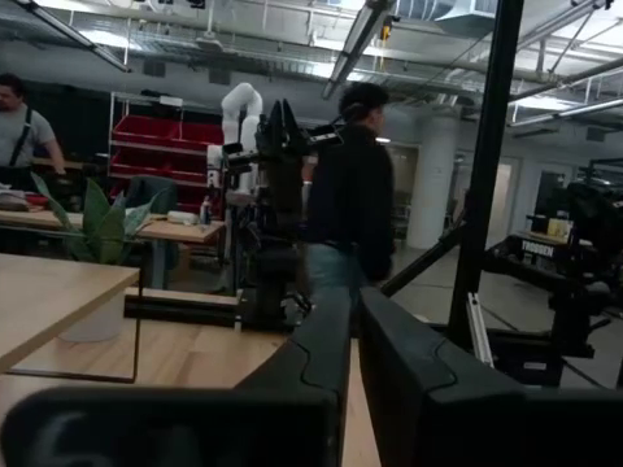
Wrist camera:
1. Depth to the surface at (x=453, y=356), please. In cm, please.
6.8
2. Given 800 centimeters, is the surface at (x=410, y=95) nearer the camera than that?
yes
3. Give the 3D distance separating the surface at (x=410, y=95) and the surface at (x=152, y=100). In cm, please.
290.8
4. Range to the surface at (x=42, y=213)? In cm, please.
231.9
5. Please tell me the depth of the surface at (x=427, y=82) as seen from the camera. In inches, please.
192.2
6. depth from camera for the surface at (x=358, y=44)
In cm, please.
367.5
